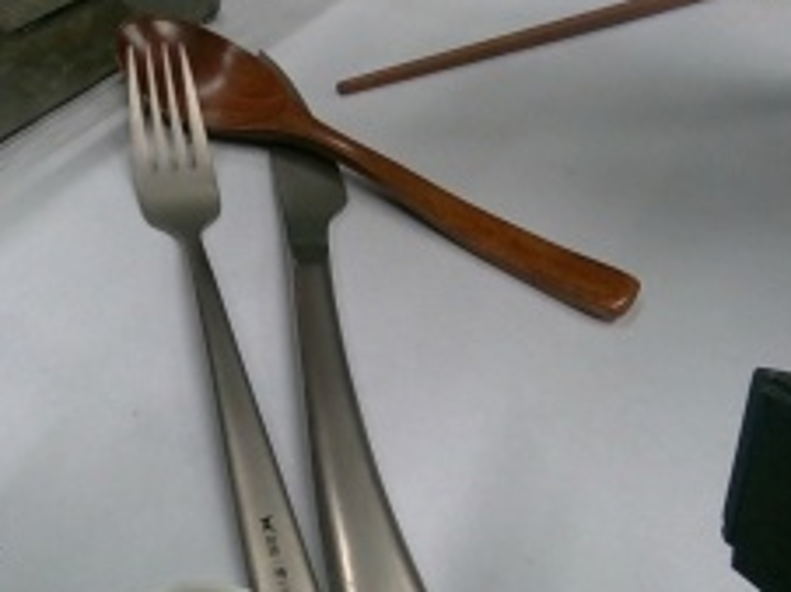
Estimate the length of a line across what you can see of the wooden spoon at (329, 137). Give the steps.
True size: about 17.7 cm
Opposite edges: (121, 37), (637, 287)
Size in pixels = sqrt((637 - 121)^2 + (287 - 37)^2) = 573 px
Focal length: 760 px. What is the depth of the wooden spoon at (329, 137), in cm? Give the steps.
Distance from the camera = focal length * true size / size in pixels = 760 * 17.7 / 573 = 23.5 cm
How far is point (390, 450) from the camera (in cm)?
17.1
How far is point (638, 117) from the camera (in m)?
0.277
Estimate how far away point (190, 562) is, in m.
0.150
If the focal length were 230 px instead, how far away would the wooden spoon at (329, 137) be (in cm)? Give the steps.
Distance from the camera = focal length * true size / size in pixels = 230 * 17.7 / 573 = 7.1 cm
